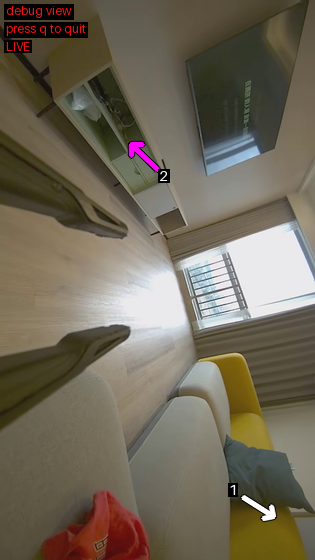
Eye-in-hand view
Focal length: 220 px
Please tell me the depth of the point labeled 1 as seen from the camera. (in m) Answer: 1.0
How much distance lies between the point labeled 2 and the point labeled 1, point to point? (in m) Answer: 2.3
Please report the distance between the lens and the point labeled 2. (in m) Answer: 1.5
